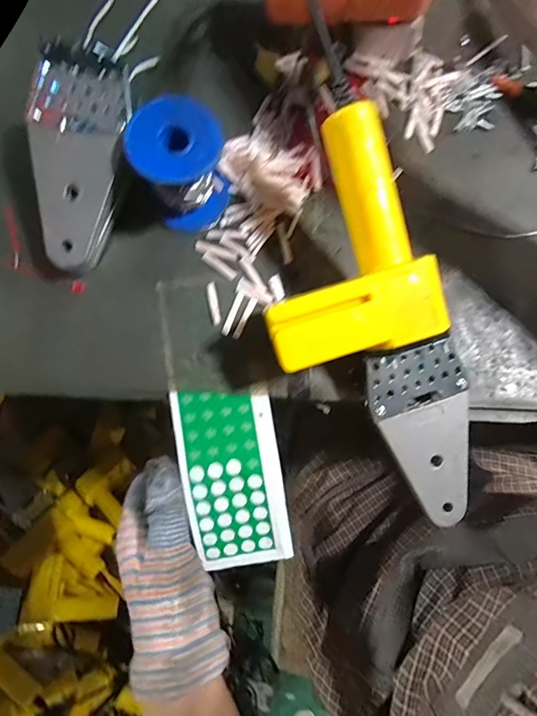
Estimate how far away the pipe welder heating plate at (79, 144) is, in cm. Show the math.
Edge pixels: (98, 42), (61, 272)
Actual size ≈ 16.1 cm
Apparent size = √((98 − 61)² + (272 − 42)²) = 233 px
Focal length ≈ 400 px
Depth = focal length × actual size ÷ apparent size = 400 × 16.1 ÷ 233 = 27.6 cm
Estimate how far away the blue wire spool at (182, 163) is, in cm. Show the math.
Edge pixels: (175, 94), (175, 231)
Actual size ≈ 9.8 cm
Apparent size = 231 − 94 = 137 px
Depth = focal length × actual size ÷ apparent size = 400 × 9.8 ÷ 137 = 28.6 cm
